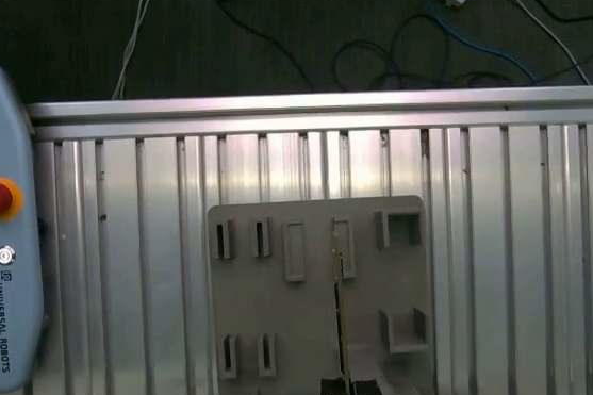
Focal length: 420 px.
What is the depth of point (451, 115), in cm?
41.4
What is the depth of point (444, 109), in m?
0.420
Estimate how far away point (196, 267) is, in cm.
41.1
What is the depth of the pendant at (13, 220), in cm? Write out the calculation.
Actual span ≈ 26.6 cm
Endpoints: (13, 92), (13, 389)
Span in the image = 389 - 92 = 297 px
Depth = focal length * actual span / span in the image = 420 * 26.6 / 297 = 37.6 cm
